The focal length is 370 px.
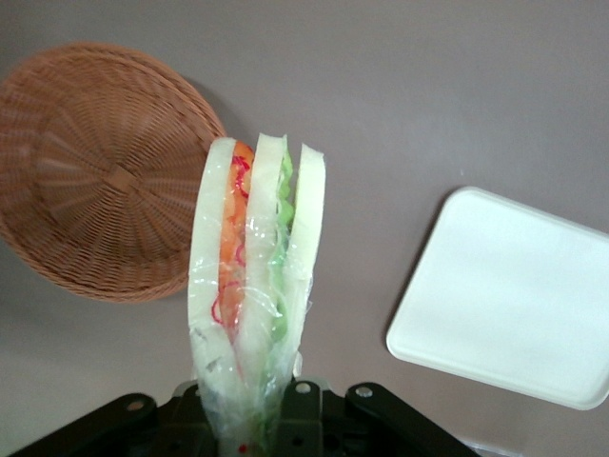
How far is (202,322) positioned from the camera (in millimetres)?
121

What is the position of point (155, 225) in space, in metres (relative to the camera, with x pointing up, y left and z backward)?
(0.010, 0.194, -0.473)

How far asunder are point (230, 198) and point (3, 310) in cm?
55.1

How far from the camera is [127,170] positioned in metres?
0.45

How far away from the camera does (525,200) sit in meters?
0.50

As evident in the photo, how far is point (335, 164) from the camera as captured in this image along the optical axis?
18.69 inches

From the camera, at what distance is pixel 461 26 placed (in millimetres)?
436

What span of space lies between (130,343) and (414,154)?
0.48m

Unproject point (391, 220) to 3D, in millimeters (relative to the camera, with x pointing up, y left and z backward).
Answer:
(17, -114, -498)

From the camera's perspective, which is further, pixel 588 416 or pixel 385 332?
pixel 588 416

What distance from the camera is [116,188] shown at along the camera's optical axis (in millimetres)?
457

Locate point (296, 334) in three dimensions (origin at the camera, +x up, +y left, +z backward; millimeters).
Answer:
(-35, 4, -128)

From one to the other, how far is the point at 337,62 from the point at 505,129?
23.2 cm

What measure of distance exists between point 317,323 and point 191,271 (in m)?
0.42

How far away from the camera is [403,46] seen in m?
0.44

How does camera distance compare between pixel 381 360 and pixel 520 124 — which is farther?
pixel 381 360

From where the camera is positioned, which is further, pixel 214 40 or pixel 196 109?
pixel 214 40

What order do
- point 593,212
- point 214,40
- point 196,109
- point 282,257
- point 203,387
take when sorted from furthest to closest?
1. point 593,212
2. point 214,40
3. point 196,109
4. point 282,257
5. point 203,387

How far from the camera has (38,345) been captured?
0.53m

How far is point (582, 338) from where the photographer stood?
556 millimetres

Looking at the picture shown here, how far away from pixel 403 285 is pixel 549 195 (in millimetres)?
229

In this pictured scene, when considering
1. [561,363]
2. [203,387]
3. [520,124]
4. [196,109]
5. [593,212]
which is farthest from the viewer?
[561,363]

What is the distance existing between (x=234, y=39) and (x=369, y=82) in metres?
0.17
